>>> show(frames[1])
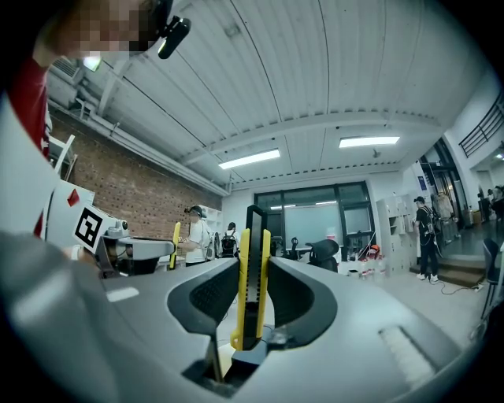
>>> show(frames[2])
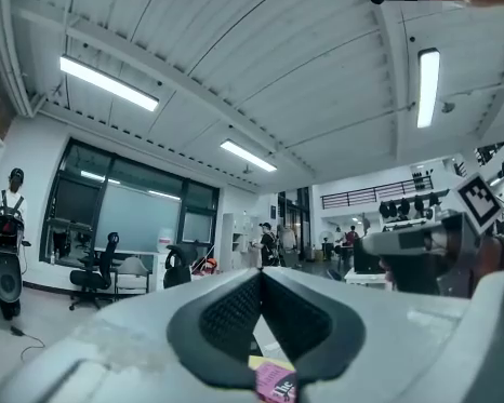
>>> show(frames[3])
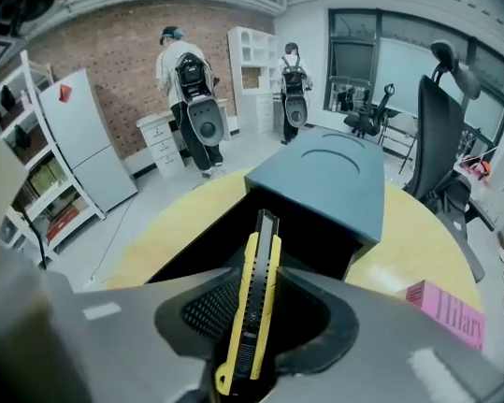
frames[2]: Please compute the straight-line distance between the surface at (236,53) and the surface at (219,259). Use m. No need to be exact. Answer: 3.8 m
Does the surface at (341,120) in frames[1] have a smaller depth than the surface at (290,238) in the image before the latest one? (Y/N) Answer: Y
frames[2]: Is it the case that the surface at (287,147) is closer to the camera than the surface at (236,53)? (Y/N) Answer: N
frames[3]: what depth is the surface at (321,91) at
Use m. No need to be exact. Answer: 2.2 m
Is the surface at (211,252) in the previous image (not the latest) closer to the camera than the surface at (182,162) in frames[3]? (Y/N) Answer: N
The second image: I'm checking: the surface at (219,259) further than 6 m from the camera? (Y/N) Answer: N
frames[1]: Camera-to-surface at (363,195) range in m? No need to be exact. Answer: 2.7 m
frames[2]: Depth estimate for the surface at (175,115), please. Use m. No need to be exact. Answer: 2.1 m
